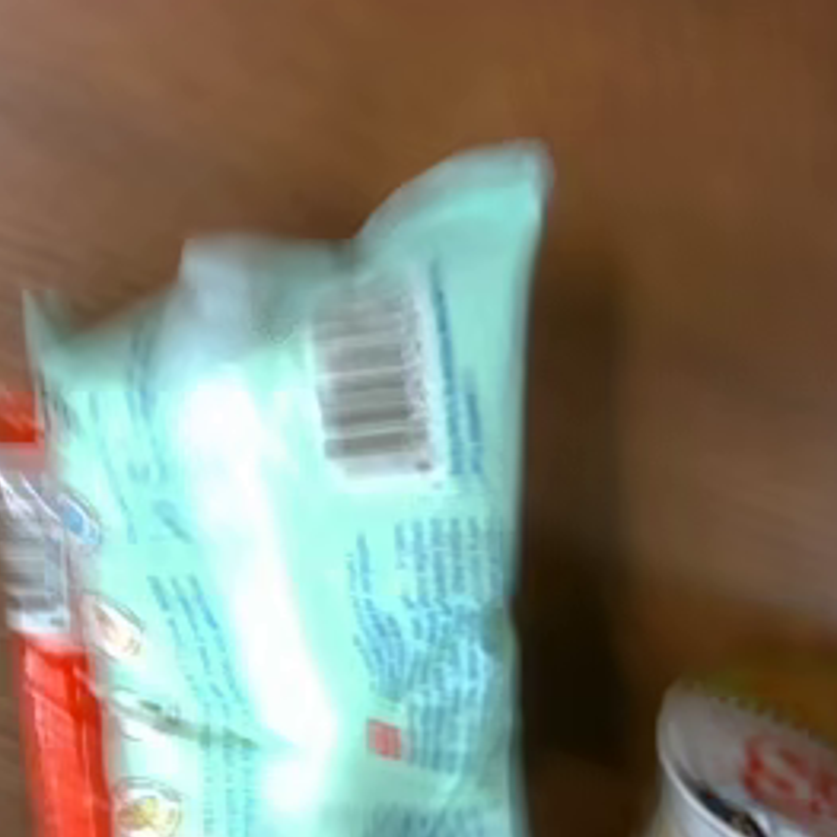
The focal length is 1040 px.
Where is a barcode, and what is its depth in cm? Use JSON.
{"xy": [367, 323], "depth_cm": 13.2}
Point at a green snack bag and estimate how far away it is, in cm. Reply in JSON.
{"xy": [281, 412], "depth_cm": 13.5}
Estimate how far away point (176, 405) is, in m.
0.137
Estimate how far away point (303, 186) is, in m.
0.172
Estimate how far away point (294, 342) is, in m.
0.133
